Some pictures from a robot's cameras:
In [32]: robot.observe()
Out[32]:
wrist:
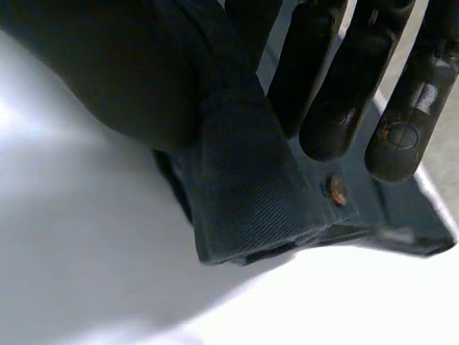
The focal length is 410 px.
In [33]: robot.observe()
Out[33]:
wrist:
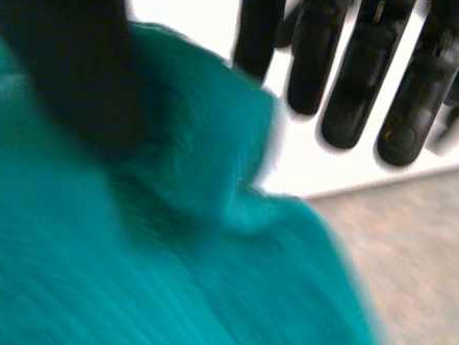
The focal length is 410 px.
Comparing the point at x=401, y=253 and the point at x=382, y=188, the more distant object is the point at x=382, y=188.
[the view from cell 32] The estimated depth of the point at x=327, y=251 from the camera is 27.2 centimeters.
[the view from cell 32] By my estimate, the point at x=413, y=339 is 29.7 centimeters from the camera.
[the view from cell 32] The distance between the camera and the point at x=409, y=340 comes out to 29.2 centimeters.
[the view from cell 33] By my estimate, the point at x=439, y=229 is 71.6 centimeters from the camera.
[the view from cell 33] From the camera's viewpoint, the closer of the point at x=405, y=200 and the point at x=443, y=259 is the point at x=443, y=259.
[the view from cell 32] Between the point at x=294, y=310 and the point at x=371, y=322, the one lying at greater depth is the point at x=371, y=322.
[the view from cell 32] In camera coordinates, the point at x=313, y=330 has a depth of 22.5 centimeters.
